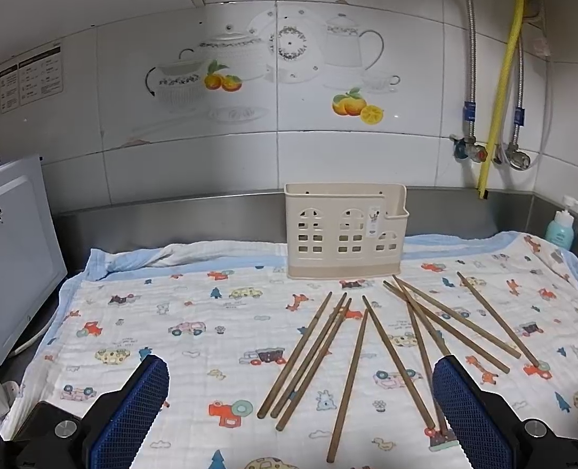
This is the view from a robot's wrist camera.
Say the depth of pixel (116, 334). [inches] 15.6 inches.
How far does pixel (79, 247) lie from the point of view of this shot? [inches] 22.4 inches.
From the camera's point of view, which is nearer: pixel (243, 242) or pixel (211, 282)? Pixel (211, 282).
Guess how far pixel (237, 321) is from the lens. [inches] 16.9 inches.
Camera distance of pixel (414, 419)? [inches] 10.6 inches.
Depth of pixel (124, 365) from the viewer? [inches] 13.5 inches.
